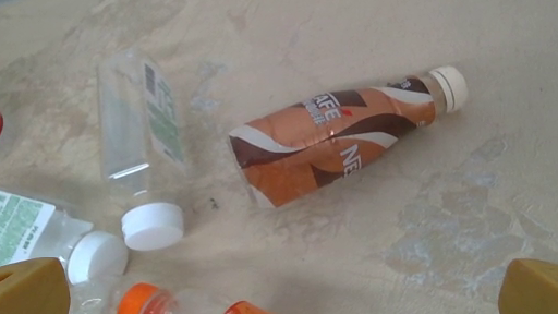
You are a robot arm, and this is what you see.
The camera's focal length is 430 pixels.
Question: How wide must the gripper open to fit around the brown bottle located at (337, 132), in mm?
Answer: About 51 mm

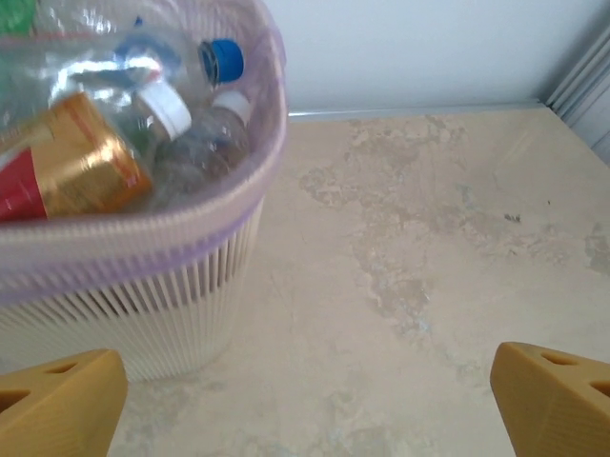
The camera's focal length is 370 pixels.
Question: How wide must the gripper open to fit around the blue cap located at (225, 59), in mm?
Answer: About 30 mm

